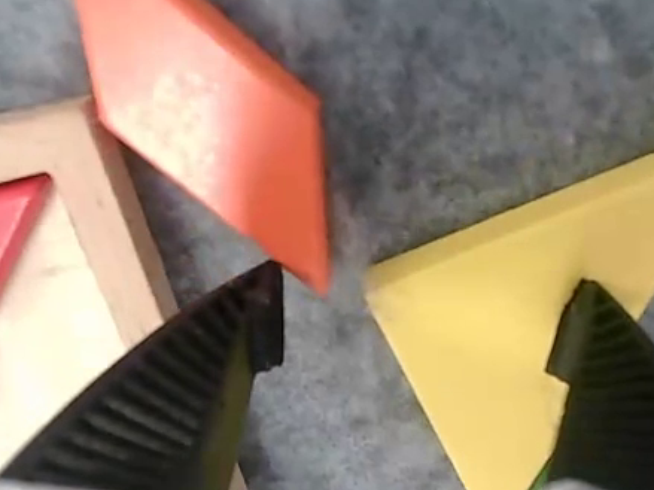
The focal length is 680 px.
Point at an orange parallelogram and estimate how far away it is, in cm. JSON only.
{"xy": [204, 107], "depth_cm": 10.8}
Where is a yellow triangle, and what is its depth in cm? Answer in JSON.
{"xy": [538, 289], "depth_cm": 12.4}
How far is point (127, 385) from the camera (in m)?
0.092
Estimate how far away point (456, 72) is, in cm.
11.3
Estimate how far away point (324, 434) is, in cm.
14.6
